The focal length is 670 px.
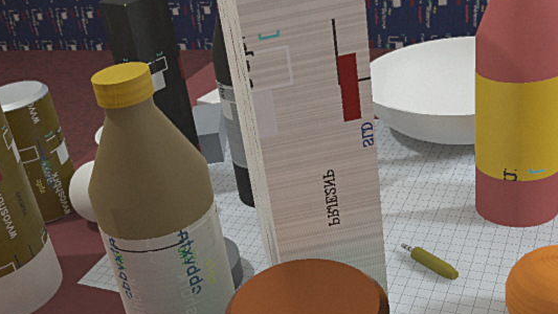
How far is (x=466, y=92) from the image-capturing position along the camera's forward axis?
2.357 feet

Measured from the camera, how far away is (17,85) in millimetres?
601

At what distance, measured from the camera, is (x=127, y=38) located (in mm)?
549

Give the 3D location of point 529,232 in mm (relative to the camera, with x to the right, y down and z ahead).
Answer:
(182, 56, 504)

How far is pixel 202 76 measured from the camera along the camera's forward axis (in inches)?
35.75

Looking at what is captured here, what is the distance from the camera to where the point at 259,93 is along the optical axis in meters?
0.292

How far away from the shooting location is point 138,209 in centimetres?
33.7

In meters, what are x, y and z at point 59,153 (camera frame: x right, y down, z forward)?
(-0.200, -0.004, 0.598)

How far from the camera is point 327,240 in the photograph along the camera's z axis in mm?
332

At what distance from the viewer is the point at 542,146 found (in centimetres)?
48.0

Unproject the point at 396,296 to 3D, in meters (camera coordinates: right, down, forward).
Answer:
(0.079, 0.095, 0.460)

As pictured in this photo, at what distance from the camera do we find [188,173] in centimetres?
34.8
